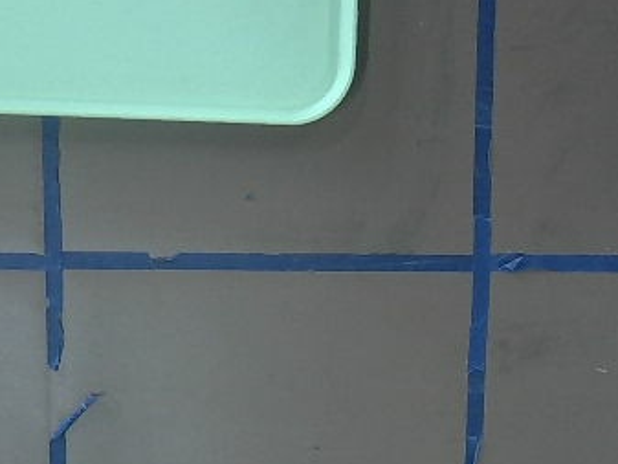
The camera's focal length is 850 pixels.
<question>dist the surface at column 211, row 61 to the surface at column 314, row 176?</question>
<answer>8.5 cm</answer>
<question>How far is the surface at column 129, row 224 from where the picture was taken?</question>
<answer>48.9 cm</answer>
<question>What's the distance between the surface at column 129, row 224 and the surface at column 457, row 153?</question>
<answer>19.0 cm</answer>
<question>Please tell me the depth of the surface at column 37, row 147 as seen from the camera.</question>
<answer>48.8 cm</answer>
<question>Depth estimate for the surface at column 211, row 61, please.</question>
<answer>48.4 cm</answer>
<question>For this image, determine the depth of the surface at column 142, row 459.</question>
<answer>49.3 cm</answer>
<question>How far is the surface at column 457, row 153 from me, looking through this camera?</question>
<answer>48.6 cm</answer>
